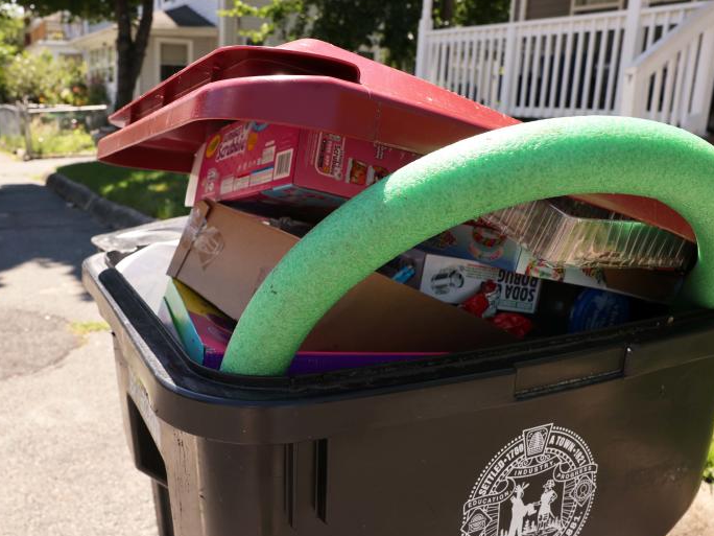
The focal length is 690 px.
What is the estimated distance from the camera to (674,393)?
1310 millimetres

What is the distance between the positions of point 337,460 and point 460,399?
0.20 meters

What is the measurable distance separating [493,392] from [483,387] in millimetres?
20

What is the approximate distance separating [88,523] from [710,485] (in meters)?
2.24

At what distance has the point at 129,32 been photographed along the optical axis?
1523 cm

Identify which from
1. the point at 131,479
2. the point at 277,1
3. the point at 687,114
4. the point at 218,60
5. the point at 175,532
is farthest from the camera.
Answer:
the point at 277,1

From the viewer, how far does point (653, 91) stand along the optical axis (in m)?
6.53

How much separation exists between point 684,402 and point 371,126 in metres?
0.86

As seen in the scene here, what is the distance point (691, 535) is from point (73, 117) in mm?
18409

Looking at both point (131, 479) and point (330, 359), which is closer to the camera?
point (330, 359)

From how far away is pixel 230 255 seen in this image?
1.46 metres

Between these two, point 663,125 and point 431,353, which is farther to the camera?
point 431,353

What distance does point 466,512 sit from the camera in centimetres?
114

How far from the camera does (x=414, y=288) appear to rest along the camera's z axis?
1.22 meters

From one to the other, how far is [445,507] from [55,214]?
9.08 meters

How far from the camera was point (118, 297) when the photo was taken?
1514 mm

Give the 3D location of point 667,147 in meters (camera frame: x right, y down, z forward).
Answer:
(0.40, -0.16, 0.92)

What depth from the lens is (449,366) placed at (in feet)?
3.33

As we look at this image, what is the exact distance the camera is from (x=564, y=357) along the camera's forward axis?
3.52ft

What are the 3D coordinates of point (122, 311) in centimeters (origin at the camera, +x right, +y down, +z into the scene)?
(-47, 9, 137)

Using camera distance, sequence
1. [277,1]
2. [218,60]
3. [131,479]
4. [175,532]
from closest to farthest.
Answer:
[218,60] < [175,532] < [131,479] < [277,1]

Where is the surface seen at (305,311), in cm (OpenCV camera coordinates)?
(-7, 6, 91)

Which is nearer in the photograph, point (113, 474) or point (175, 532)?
point (175, 532)
